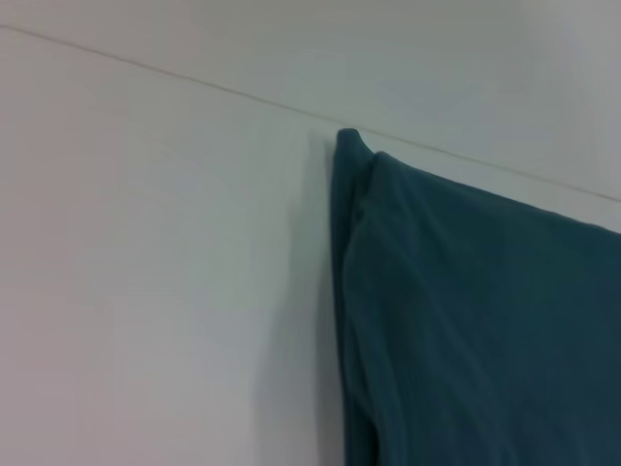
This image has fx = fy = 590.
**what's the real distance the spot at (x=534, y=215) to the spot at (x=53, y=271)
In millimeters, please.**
291 mm

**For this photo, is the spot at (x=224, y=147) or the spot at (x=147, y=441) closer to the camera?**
The spot at (x=147, y=441)

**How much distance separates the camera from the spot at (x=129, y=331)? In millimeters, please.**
222 mm

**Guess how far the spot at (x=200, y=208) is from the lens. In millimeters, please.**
278 mm

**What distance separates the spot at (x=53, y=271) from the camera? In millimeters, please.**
226 mm

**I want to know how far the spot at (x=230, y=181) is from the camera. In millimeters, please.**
298 mm

